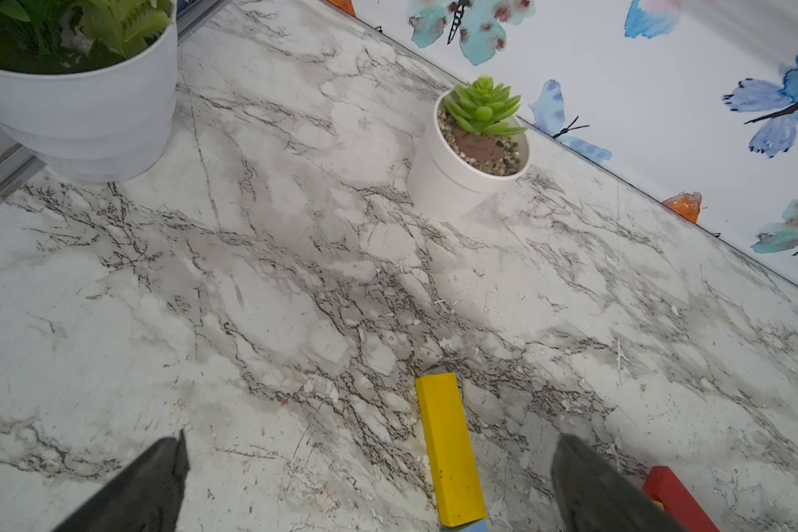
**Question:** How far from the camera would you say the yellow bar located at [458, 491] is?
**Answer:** 26.0 cm.

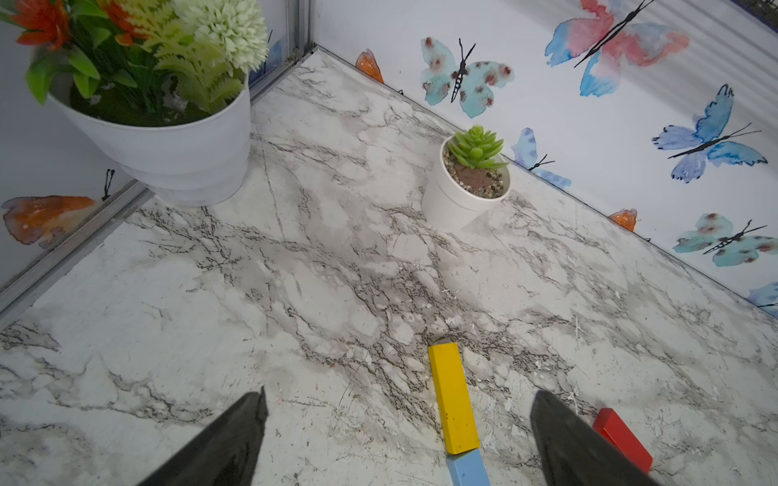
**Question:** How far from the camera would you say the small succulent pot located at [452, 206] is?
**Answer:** 31.7 cm.

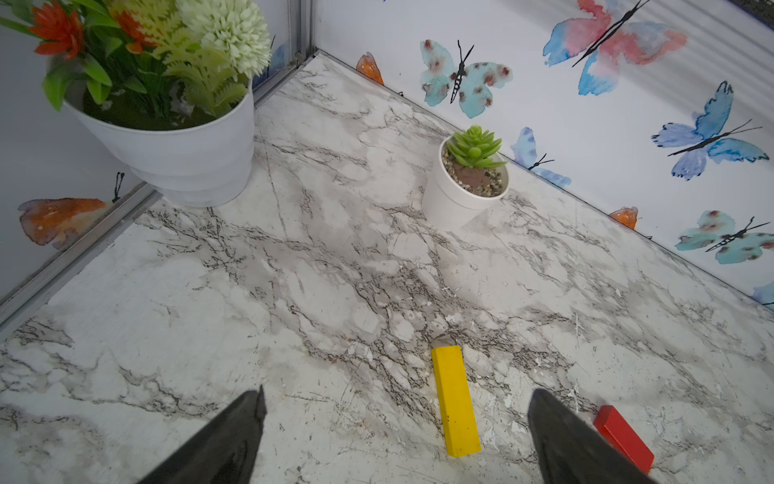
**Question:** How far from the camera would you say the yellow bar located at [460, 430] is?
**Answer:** 25.8 cm.

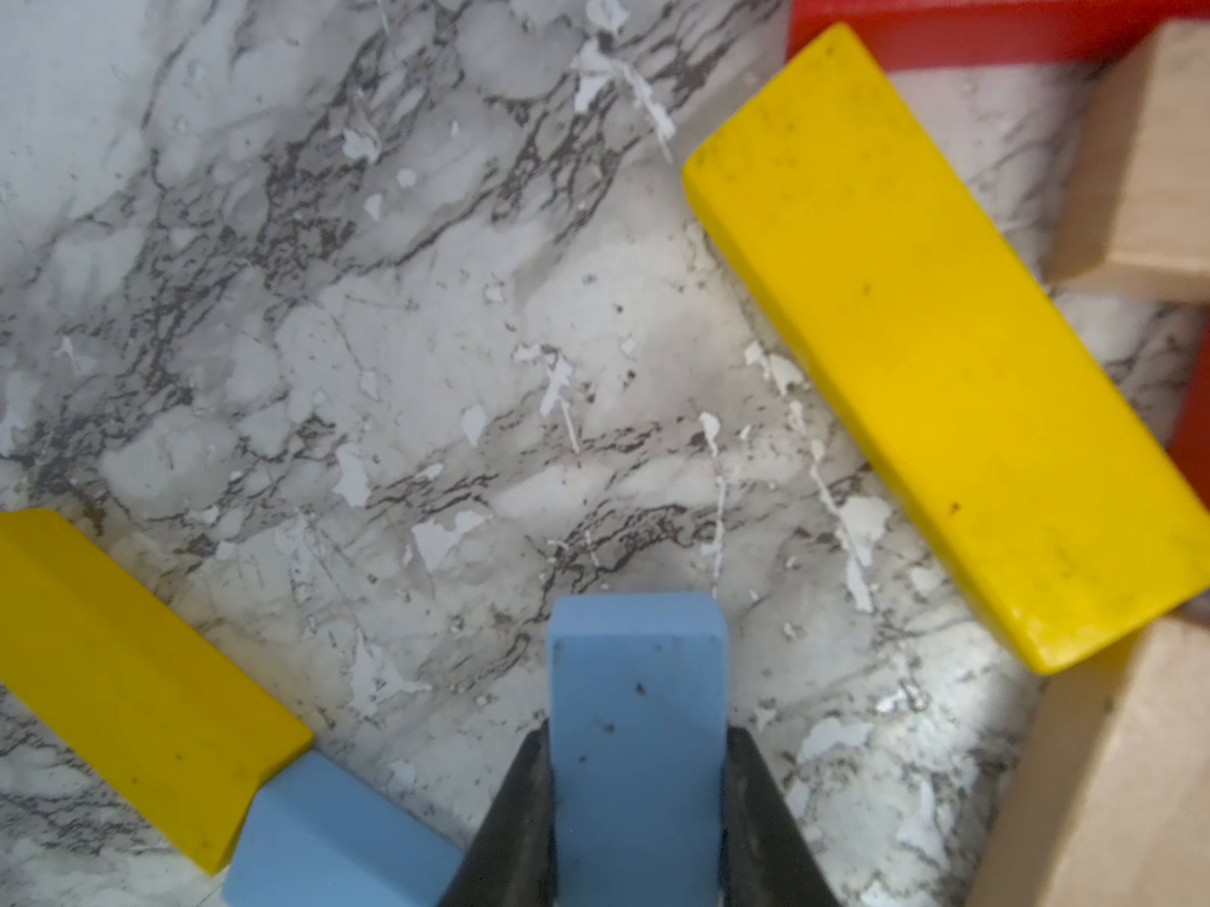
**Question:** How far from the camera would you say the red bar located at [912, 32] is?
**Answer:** 7.7 cm.

